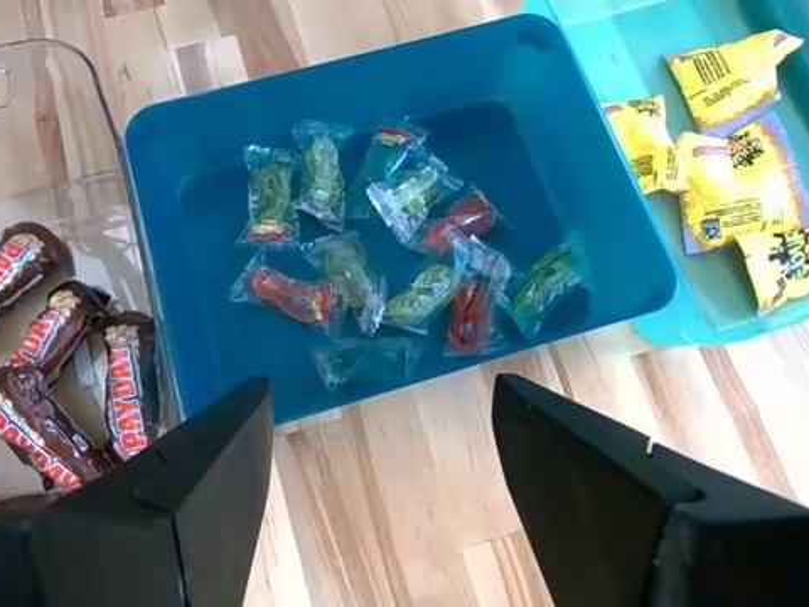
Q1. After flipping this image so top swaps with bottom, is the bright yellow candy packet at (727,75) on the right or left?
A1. right

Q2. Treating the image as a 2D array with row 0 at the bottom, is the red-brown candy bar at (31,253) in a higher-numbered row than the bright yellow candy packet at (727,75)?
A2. no

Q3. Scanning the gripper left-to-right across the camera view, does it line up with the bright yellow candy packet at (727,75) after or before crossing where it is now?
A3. after

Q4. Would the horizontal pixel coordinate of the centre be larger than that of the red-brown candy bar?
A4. yes

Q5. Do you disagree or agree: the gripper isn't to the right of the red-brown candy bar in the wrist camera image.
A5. disagree

